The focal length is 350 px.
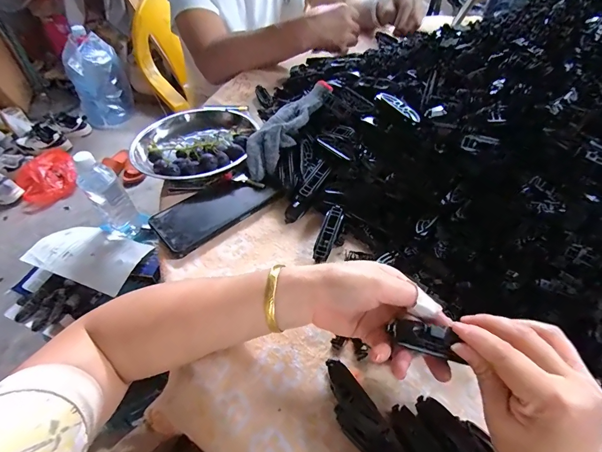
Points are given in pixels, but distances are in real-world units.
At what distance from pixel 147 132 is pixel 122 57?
2.176 meters

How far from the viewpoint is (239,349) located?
0.328 meters

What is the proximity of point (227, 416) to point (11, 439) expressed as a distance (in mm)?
144

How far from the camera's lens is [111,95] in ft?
6.992

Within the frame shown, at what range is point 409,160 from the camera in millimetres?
405

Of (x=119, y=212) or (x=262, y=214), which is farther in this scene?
(x=119, y=212)

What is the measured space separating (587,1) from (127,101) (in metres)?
2.380

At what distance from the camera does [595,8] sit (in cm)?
34.8

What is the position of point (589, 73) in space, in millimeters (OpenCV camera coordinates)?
(269, -142, 328)

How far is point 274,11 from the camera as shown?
101.9cm

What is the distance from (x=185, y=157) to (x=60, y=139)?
199.8cm

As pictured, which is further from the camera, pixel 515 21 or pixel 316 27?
pixel 316 27

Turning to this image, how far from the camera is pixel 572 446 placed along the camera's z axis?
19.7 cm

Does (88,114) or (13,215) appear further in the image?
(88,114)

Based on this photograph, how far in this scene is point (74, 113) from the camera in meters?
2.104

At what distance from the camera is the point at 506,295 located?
320 millimetres

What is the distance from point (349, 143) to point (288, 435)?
32.5cm

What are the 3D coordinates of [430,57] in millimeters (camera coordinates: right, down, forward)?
(170, -221, 459)

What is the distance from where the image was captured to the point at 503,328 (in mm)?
239

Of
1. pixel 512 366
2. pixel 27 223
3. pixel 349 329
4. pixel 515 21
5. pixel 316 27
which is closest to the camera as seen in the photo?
pixel 512 366

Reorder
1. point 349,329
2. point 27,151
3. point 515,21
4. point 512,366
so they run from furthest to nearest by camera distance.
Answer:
point 27,151
point 515,21
point 349,329
point 512,366

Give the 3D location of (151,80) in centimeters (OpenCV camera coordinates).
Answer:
(-53.1, -51.6, 124.9)

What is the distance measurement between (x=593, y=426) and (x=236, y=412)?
244mm
